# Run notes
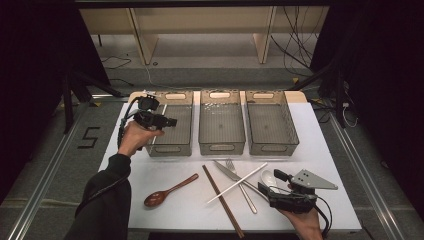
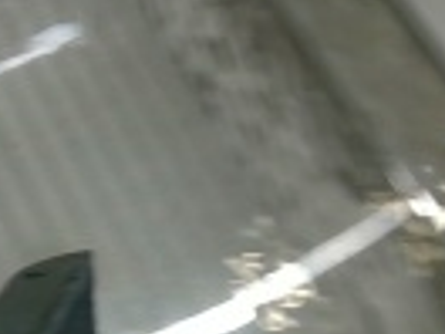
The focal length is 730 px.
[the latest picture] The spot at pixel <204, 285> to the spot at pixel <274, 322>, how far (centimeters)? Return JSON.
{"answer_cm": 2.6}
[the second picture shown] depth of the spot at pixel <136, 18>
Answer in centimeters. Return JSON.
{"answer_cm": 28.3}
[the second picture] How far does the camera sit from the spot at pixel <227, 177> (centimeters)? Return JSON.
{"answer_cm": 25.5}
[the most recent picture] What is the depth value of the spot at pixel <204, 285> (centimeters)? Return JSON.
{"answer_cm": 23.4}
